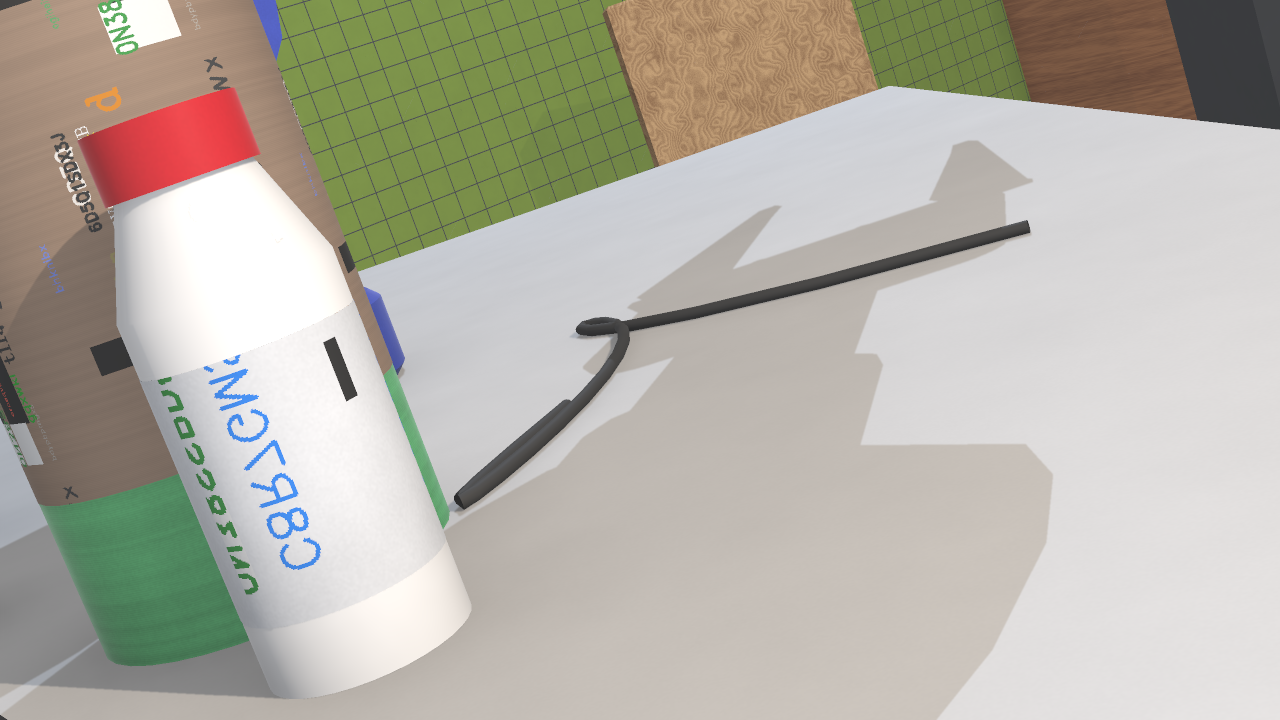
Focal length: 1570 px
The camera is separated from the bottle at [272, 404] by two hundred eighty millimetres.
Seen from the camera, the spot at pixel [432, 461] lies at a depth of four hundred forty-eight millimetres.
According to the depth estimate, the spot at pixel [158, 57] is three hundred twenty-six millimetres from the camera.
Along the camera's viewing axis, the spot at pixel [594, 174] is three thousand four hundred forty-five millimetres out.
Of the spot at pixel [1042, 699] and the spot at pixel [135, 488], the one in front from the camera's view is the spot at pixel [1042, 699].
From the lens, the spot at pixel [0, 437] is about eight hundred sixty-four millimetres away.
